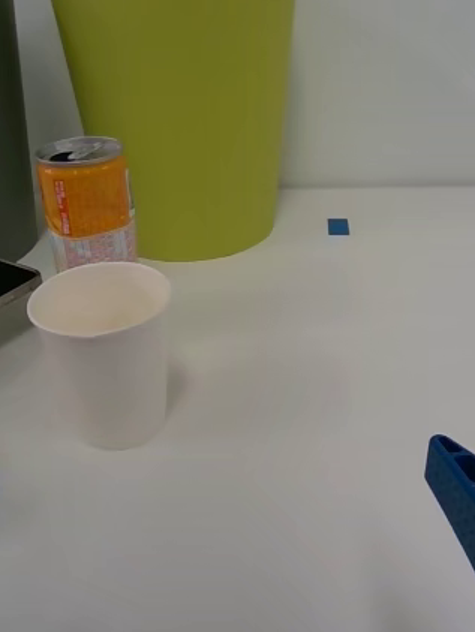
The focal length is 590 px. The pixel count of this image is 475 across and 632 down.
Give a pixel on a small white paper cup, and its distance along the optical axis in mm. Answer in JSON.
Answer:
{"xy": [104, 351], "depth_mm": 268}

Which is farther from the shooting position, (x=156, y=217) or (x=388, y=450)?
(x=156, y=217)

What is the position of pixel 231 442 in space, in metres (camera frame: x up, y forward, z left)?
(-0.067, 0.319, 0.003)

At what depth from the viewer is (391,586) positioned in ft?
0.812

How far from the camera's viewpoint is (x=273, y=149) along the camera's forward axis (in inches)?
19.24

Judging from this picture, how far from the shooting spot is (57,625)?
0.235 metres

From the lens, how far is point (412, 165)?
24.32 inches

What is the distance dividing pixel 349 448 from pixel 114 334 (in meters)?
0.138

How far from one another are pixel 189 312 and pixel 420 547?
0.747ft

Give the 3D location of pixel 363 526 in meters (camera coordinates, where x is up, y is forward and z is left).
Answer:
(-0.095, 0.273, -0.057)

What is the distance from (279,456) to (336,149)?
400 millimetres

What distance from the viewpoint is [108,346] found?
0.267 m

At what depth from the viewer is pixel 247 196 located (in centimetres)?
48.5

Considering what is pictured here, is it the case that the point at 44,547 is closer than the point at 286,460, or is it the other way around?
the point at 44,547

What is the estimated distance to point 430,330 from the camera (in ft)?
1.321

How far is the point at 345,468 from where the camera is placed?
30.2 centimetres

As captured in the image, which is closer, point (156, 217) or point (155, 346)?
point (155, 346)

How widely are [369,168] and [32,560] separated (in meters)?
0.505
